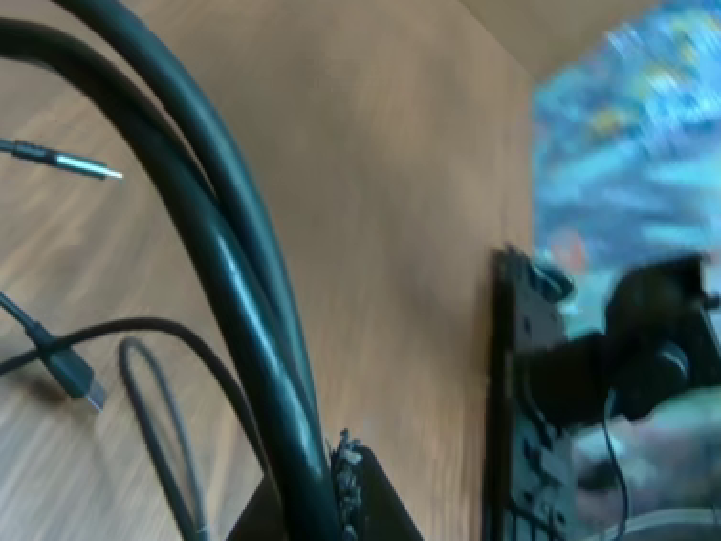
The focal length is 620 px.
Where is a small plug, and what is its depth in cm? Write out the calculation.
Location: (71, 369)
Edges: (26, 328), (102, 404)
Apparent size = sqrt((102 - 26)^2 + (404 - 328)^2) = 107 px
True size ≈ 4.8 cm
Depth = focal length * true size / apparent size = 620 * 4.8 / 107 = 27.8 cm
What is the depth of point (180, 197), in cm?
7.4
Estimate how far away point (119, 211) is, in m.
0.34
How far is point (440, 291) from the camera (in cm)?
50.0
